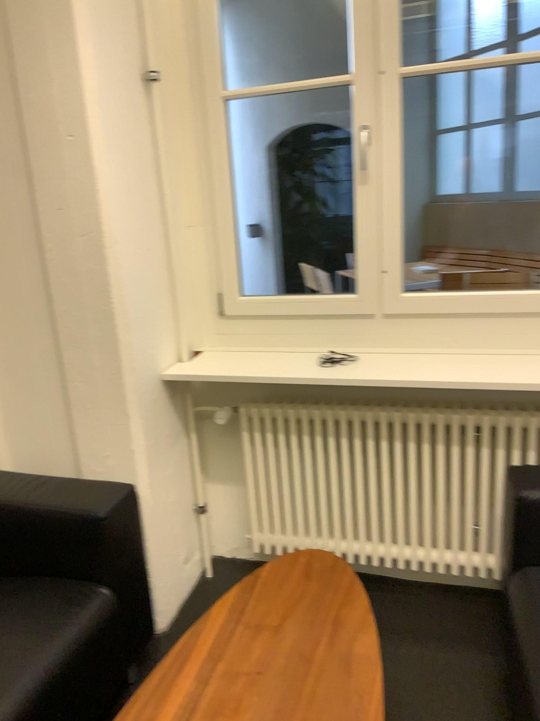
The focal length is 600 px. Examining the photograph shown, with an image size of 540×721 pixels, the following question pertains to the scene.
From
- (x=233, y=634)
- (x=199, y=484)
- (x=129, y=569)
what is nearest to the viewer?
(x=233, y=634)

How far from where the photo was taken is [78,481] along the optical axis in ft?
5.99

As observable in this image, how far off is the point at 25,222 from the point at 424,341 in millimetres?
1398

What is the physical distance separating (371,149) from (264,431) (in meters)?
1.05

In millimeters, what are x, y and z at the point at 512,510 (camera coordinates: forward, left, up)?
(2154, -872, -563)

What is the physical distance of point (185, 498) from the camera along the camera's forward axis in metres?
2.22

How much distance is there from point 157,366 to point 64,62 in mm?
945

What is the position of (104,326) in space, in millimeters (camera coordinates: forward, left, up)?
(1888, 518, 81)

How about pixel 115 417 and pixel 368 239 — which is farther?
pixel 368 239

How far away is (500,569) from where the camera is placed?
2180 mm

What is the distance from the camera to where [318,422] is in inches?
84.1

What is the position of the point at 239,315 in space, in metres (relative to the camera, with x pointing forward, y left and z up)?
(2.33, 0.12, 0.14)

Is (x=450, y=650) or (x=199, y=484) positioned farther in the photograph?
(x=199, y=484)

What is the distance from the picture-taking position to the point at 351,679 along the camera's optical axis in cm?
136

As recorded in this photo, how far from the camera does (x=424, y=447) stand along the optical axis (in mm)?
2018

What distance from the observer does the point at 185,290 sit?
222 centimetres

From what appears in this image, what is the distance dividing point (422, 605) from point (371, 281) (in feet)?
3.89

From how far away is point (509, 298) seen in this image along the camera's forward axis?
6.53 feet

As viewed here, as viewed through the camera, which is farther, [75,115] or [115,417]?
[115,417]

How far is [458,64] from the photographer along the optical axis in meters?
1.92

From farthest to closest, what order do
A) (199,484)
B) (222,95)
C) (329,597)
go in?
(199,484) → (222,95) → (329,597)

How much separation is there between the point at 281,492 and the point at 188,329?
71cm

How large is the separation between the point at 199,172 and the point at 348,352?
855mm
